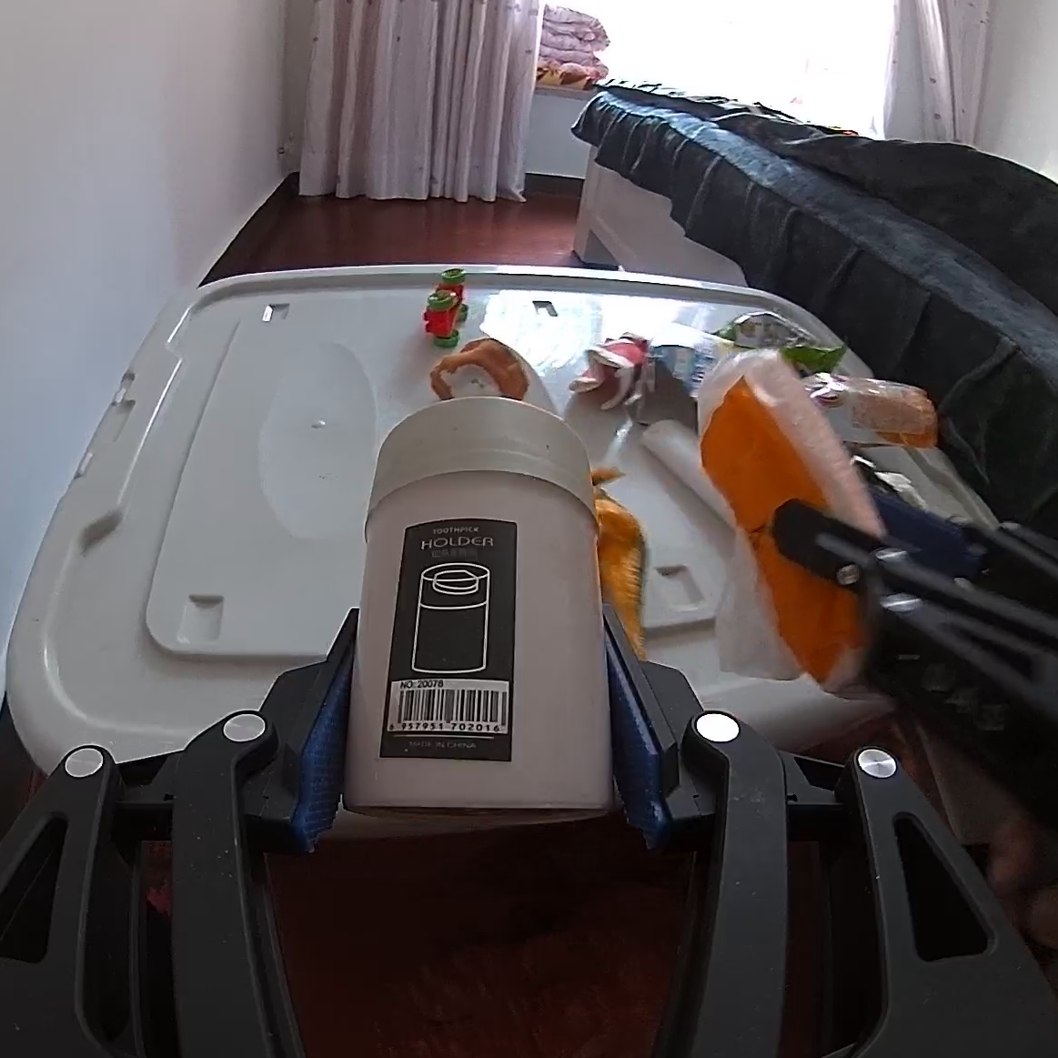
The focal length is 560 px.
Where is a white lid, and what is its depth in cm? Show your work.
Position in the image: (461, 433)
Endpoints: (377, 457), (586, 452)
Size in pixels = sqrt((586 - 377)^2 + (457 - 452)^2) = 209 px
True size: about 4.4 cm
Distance = focal length * true size / size in pixels = 560 * 4.4 / 209 = 11.8 cm
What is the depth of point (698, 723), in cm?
7.5
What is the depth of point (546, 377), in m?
0.382
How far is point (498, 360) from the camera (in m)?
0.336
